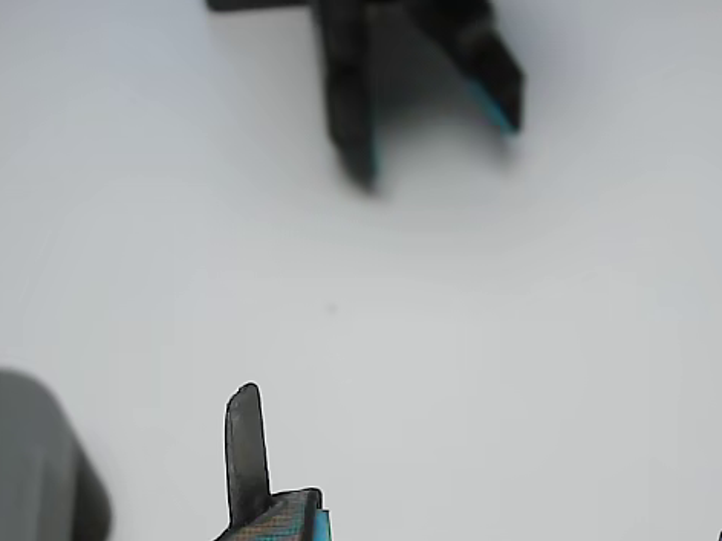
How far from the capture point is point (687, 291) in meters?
0.388

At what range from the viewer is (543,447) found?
0.350 m

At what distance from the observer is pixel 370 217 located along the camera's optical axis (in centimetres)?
42.2

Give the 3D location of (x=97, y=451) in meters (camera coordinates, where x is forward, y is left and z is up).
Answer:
(0.360, 0.095, -0.064)

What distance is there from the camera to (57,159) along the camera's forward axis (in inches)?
18.10

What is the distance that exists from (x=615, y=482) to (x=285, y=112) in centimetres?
22.4

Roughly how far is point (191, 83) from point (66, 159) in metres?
0.071

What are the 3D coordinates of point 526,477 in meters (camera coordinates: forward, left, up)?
(0.343, -0.055, -0.069)

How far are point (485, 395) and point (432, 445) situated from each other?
0.027 m

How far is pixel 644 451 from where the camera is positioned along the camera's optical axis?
0.346 meters

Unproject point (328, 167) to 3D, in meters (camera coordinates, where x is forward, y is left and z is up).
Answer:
(0.442, 0.014, 0.043)

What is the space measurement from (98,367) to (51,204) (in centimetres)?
9.5

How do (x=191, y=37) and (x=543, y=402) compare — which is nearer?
(x=543, y=402)

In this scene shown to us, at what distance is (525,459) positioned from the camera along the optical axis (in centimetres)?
34.8

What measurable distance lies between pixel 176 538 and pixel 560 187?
209 millimetres

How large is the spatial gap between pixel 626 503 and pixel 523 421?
0.047 m

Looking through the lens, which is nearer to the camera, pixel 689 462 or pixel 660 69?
pixel 689 462

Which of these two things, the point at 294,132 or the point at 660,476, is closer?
the point at 660,476

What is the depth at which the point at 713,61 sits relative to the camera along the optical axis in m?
0.475

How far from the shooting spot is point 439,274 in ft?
1.316

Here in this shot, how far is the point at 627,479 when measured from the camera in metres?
0.339
